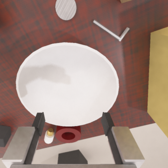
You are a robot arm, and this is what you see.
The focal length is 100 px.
Please tell me the depth of the hex key at 110,31 as seen from the camera. Round it. Answer: 14 cm
Find the distance between the bowl at 67,84 and the camera. Round it. Answer: 18 cm
Give me the depth of the coin at 65,9. Round it. Answer: 13 cm
What distance separates the plug at 49,135 from the camera? Round it. Answer: 23 cm
Which is the more faraway one, pixel 114,35 or pixel 101,158? Answer: pixel 101,158
Depth to pixel 43,72, please. Round it. Answer: 16 cm
does the camera sit more than 40 cm from pixel 140,115 Answer: no
